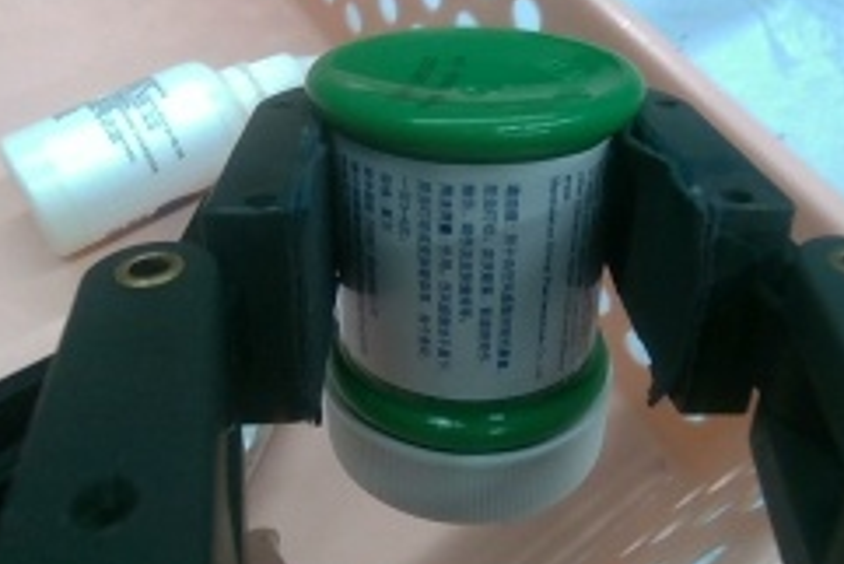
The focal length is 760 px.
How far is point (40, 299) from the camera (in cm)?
18.0
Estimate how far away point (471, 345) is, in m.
0.093
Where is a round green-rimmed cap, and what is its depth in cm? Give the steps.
Pixel: (471, 96)
Edge pixels: (309, 96), (642, 96)
Span in the image = 642 − 309 = 333 px
Actual span ≈ 4.1 cm
Distance from the camera = focal length × actual span / span in the image = 760 × 4.1 / 333 = 9.4 cm
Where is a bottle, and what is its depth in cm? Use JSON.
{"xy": [131, 152], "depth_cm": 17.4}
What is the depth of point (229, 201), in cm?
7.6
